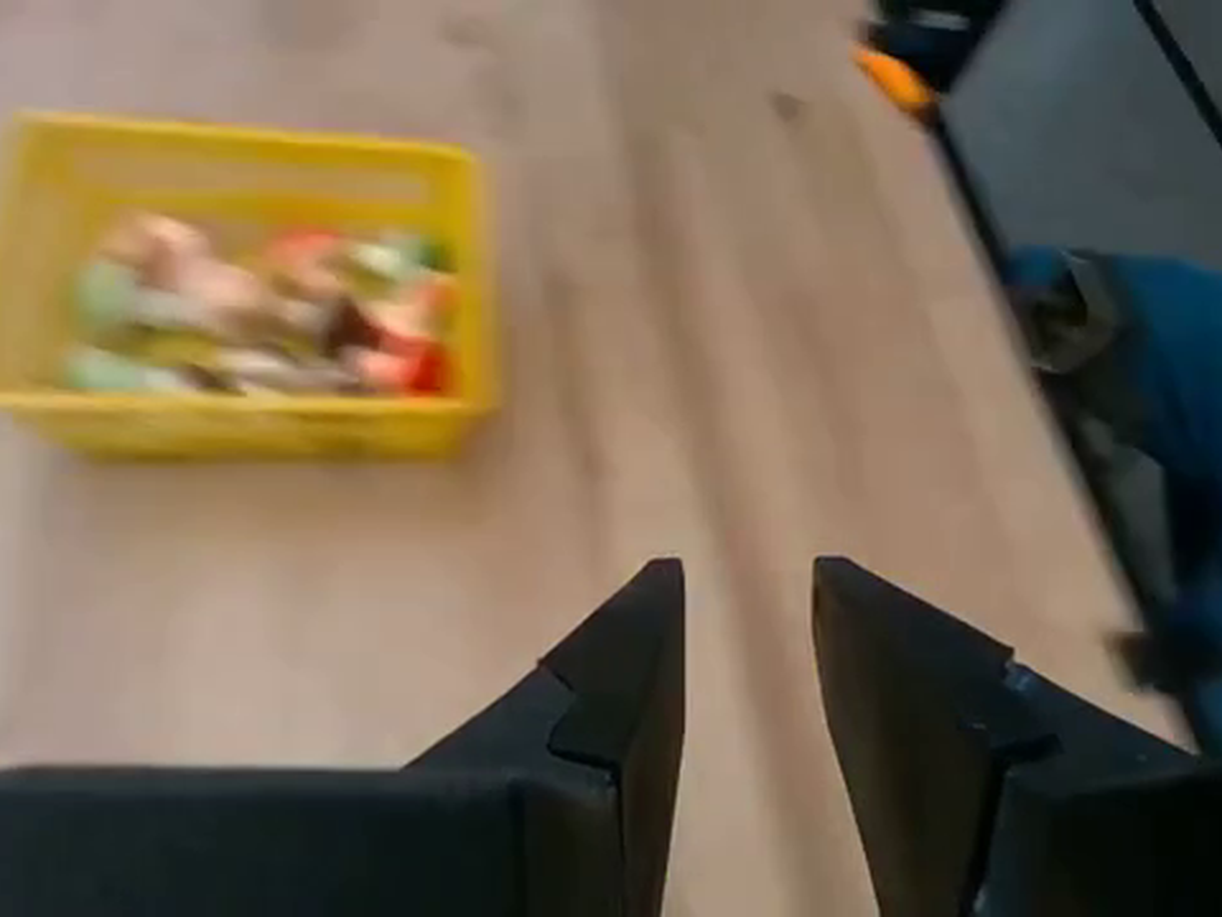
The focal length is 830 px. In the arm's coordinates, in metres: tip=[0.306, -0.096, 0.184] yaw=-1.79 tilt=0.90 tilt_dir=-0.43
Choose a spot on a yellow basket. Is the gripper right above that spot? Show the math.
Yellow basket: pixel (248, 182)
Spot straight below the gripper: (557, 808)
Gap right in the image: about -0.134 m
Gap up in the image: about 0.203 m
Image right, in the arm's axes = (cos(yaw), sin(yaw)) = (cos(-1.79), sin(-1.79)) = (-0.217, -0.976)
Image up, in the arm's axes = (-sin(yaw), cos(yaw)) = (0.976, -0.217)
Move = gap right * image right + gap up * image up = -0.134 * (-0.217, -0.976) + 0.203 * (0.976, -0.217) = (0.227, 0.087) m
New position = tip + move = (0.306, -0.096) + (0.227, 0.087) = (0.533, -0.009) m
Length of the move = sqrt(0.227^2 + 0.087^2) = 0.243 m
Lined up (within 0.02 m)? 0.243 >= 0.02, so no
